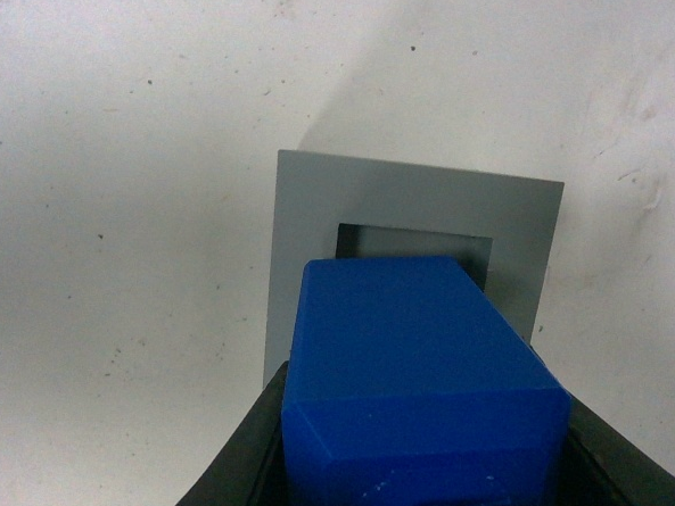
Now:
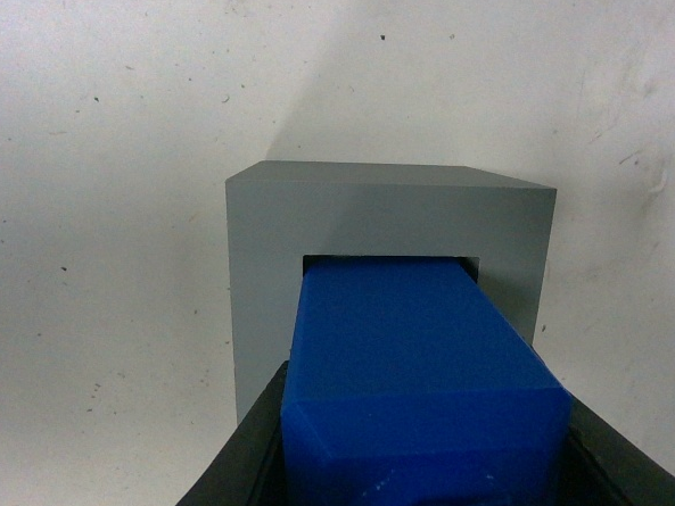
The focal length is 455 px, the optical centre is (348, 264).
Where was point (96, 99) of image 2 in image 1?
[149, 82]
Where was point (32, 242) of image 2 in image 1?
[74, 209]
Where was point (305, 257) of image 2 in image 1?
[339, 227]
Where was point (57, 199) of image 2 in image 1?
[102, 171]
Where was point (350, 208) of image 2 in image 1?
[383, 185]
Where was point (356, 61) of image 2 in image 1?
[387, 68]
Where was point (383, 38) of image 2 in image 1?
[413, 49]
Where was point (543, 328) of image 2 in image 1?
[540, 329]
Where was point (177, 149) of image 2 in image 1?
[217, 133]
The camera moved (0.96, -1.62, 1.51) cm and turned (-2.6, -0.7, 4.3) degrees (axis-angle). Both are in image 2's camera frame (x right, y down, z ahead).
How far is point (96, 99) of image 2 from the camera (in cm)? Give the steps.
Same point in image 1: (149, 82)
Lens distortion: small
With the camera's turn undone = (149, 82) rotated by (2.6, 0.7, -4.3) degrees = (138, 74)
Parallax in x = 138 - 96 = 42 px
Pixels from centre = 138 - 348 = -210 px
Depth = (focal length × move right - pixels from centre × move ahead) / parallax = (455 × 0.96 - (-210) × 1.51) / 42 = (436.8 - (-317.1)) / 42 = 753.9 / 42 = 17.9 cm
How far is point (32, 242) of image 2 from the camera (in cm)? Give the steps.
Same point in image 1: (74, 209)
Lens distortion: small
With the camera's turn undone = (74, 209) rotated by (2.6, 0.7, -4.3) degrees = (76, 209)
Parallax in x = 76 - 32 = 44 px
Pixels from centre = 76 - 348 = -272 px
Depth = (focal length × move right - pixels from centre × move ahead) / parallax = (455 × 0.96 - (-272) × 1.51) / 44 = (436.8 - (-410.72)) / 44 = 847.52 / 44 = 19.3 cm
